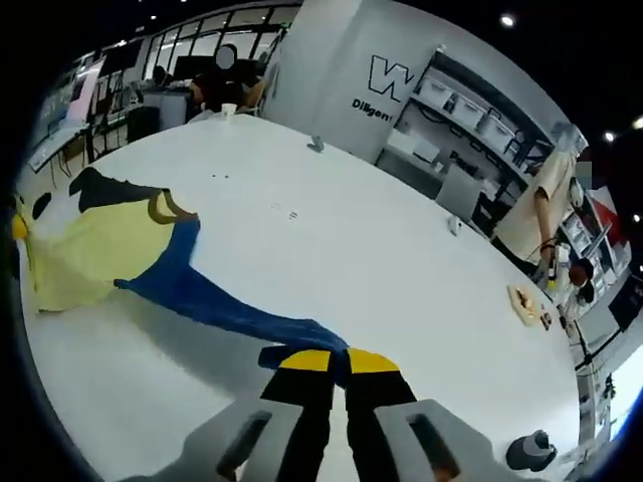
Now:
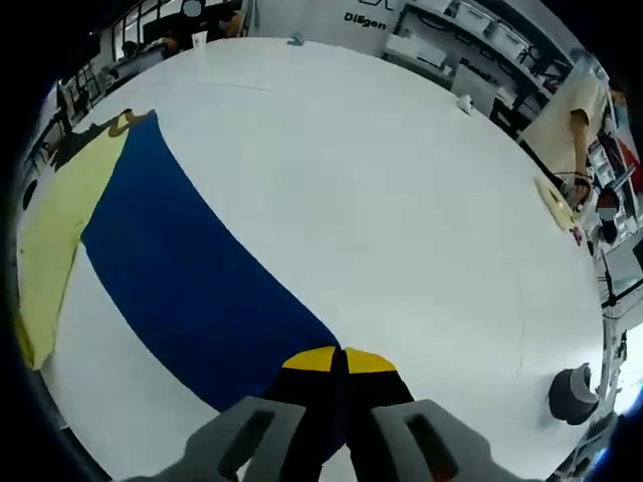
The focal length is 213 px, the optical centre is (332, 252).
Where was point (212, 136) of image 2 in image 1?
[243, 252]
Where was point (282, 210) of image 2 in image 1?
hidden
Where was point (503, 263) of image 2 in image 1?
[474, 376]
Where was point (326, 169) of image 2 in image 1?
[347, 313]
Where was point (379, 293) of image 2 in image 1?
hidden
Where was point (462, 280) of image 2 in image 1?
[439, 397]
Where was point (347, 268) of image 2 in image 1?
hidden
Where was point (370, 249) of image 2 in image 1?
hidden
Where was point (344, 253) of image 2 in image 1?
hidden
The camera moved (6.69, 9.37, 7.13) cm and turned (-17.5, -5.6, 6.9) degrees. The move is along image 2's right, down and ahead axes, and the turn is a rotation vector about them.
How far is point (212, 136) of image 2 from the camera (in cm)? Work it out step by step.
In image 1: (243, 252)
Lens distortion: too large to triangulate
Depth by eye ≈ 25.1 cm
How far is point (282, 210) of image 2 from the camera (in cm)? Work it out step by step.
In image 1: hidden, so can't triangulate
Depth by eye ≈ 20.9 cm
